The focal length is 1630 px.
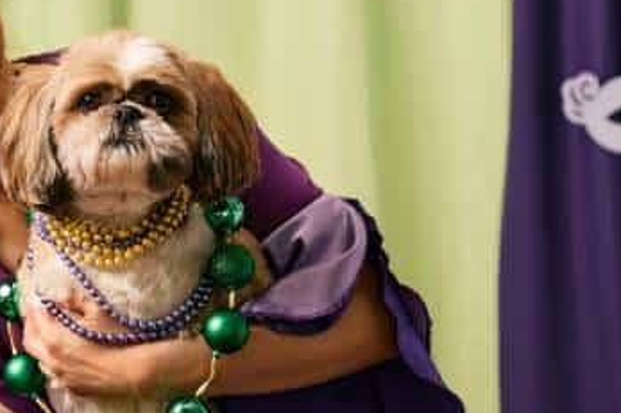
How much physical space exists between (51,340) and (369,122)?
1.37 m

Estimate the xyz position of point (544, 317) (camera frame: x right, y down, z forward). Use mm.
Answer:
(410, 194, 2902)

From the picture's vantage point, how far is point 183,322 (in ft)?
5.12

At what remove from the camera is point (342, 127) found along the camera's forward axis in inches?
112

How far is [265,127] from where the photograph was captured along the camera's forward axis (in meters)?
2.90

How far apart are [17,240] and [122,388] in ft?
1.12

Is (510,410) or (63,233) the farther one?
(510,410)

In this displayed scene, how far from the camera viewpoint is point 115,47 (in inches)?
58.6

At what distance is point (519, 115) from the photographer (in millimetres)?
2874

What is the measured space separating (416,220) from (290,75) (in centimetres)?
34

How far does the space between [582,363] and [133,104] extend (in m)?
1.64

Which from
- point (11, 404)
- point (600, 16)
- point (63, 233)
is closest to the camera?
point (63, 233)

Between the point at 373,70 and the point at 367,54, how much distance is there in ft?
0.13

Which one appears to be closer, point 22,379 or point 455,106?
point 22,379

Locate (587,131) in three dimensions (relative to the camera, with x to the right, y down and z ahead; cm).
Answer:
(49, -13, 290)

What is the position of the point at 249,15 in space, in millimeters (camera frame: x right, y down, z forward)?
(-108, -342, 2901)

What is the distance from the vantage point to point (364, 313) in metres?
1.70

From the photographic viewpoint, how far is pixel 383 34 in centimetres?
290

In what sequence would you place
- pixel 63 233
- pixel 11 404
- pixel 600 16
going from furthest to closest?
pixel 600 16 > pixel 11 404 > pixel 63 233

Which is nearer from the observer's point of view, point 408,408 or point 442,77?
point 408,408

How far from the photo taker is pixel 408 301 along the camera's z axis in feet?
5.82

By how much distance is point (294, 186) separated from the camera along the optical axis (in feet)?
6.02

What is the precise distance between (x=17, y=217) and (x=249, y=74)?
1115 millimetres
